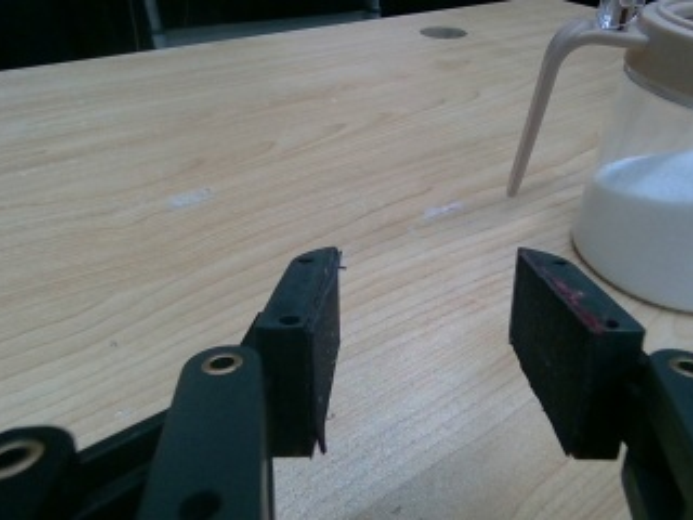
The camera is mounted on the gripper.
1. Could you check if pixel [83, 284] is closer to the camera than 0.3 m? Write 1 for yes and 0 for no.
1
2. Could you check if pixel [568, 475] is closer to the camera than 0.26 m? Write 1 for yes and 0 for no.
1
3. Could you check if pixel [354, 48] is closer to the camera than 0.27 m? Write 1 for yes and 0 for no.
0
4. Could you check if pixel [330, 501] is closer to the camera than 0.07 m? Write 1 for yes and 0 for no.
0
5. Could you check if pixel [425, 341] is closer to the camera than 0.1 m? Write 1 for yes and 0 for no.
0
6. Could you check if pixel [208, 141] is closer to the camera than 0.1 m? Write 1 for yes and 0 for no.
0
7. Is pixel [611, 356] at less than 0.04 m from the camera? Write 1 for yes and 0 for no.
0
